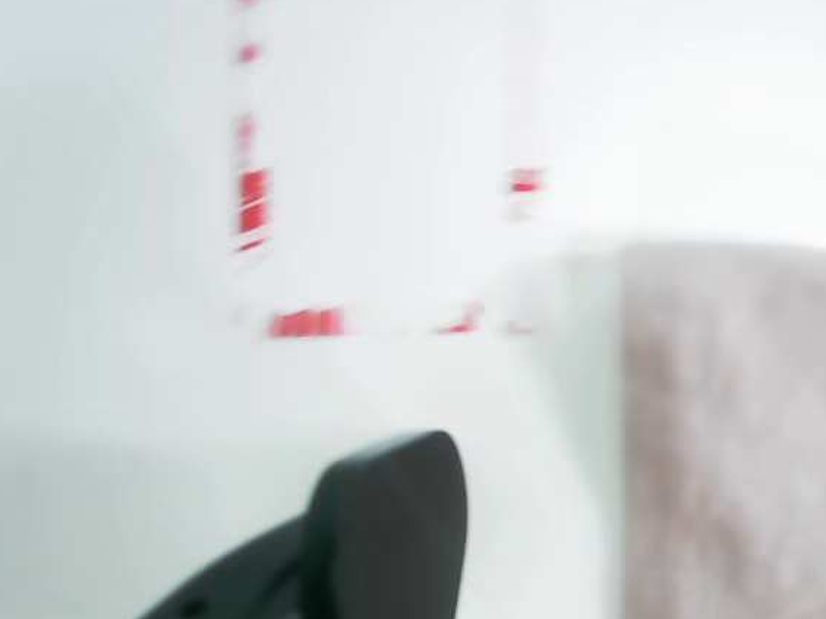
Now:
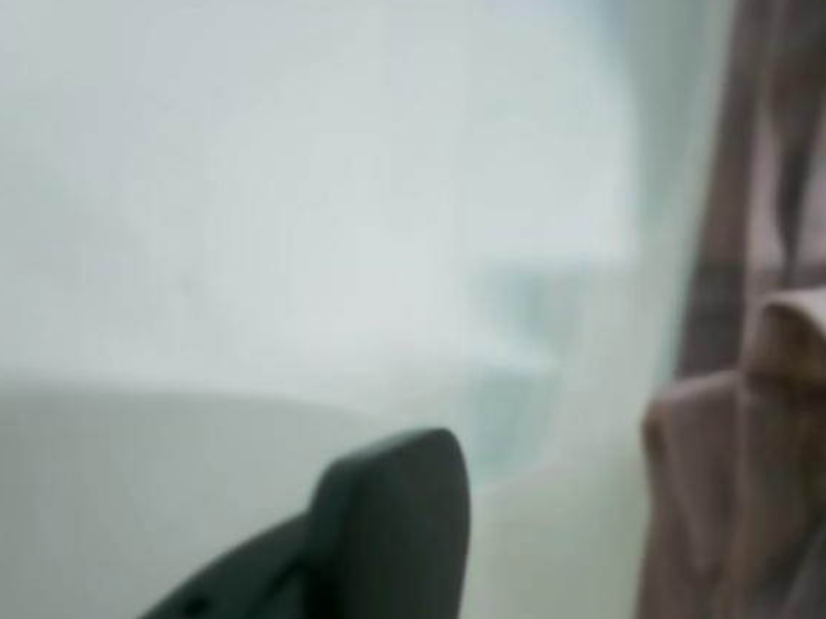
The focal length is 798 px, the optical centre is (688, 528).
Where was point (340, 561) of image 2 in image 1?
on the gripper
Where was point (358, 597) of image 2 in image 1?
on the gripper
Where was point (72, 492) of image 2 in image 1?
out of view
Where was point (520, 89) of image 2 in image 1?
out of view
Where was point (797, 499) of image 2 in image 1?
moved
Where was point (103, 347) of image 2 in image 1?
out of view
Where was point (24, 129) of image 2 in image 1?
out of view
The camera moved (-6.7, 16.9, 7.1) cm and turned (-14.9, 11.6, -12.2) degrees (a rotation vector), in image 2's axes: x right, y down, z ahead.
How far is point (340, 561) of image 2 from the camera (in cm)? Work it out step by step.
In image 1: it moves with the camera, so can't triangulate
Depth by eye ≈ 7.9 cm
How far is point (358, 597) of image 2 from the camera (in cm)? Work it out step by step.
In image 1: it moves with the camera, so can't triangulate
Depth by eye ≈ 8.2 cm
